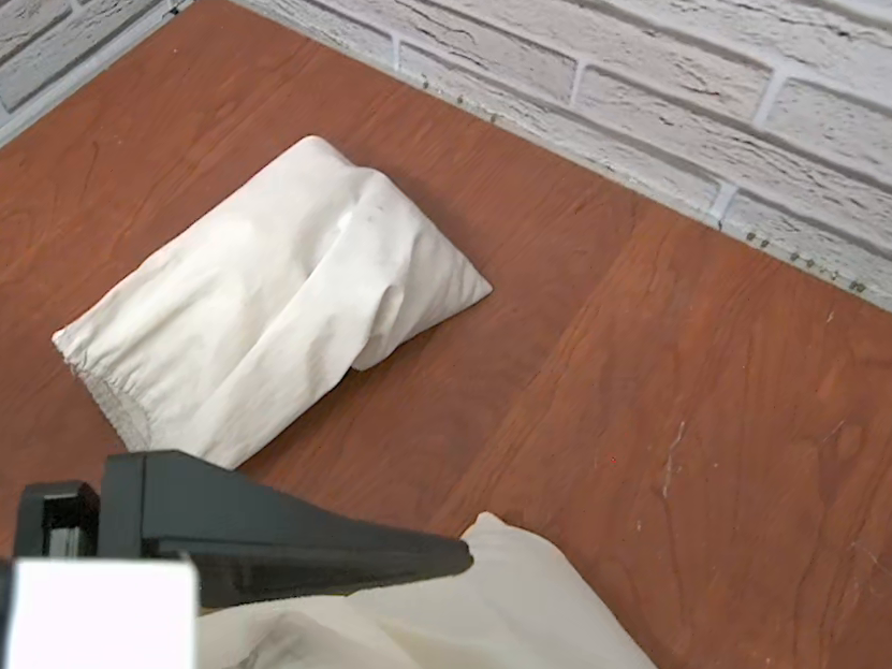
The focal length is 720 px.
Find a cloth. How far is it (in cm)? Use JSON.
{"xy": [315, 270], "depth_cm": 47.5}
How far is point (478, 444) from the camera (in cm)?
48.2
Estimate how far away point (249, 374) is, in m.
0.462
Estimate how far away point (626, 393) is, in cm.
49.2
